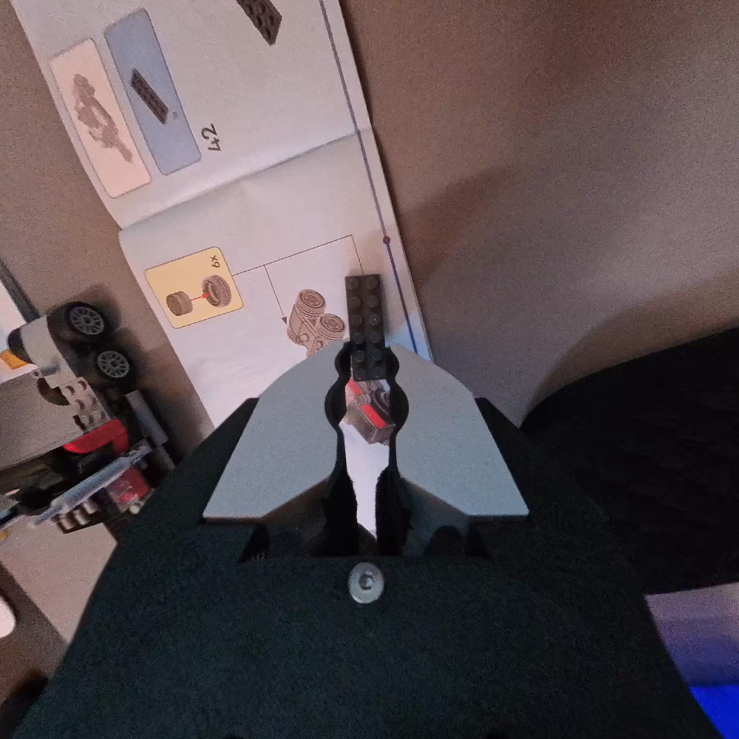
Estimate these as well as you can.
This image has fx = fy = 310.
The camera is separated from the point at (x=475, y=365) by 15.3 centimetres.
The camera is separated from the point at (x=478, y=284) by 14.2 centimetres.
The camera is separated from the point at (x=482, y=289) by 14.2 centimetres.
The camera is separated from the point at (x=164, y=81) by 12.9 centimetres.
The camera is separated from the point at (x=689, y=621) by 18.5 centimetres.
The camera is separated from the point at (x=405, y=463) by 7.4 centimetres.
